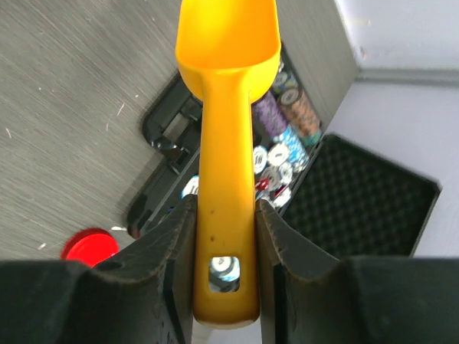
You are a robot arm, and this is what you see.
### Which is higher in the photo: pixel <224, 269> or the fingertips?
the fingertips

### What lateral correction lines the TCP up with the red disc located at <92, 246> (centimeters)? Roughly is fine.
16 cm to the left

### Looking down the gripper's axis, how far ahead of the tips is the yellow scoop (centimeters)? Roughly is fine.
7 cm

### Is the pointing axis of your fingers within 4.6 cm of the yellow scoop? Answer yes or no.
yes

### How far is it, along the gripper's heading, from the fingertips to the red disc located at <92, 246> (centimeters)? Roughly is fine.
9 cm

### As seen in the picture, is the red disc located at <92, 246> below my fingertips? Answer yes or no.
yes

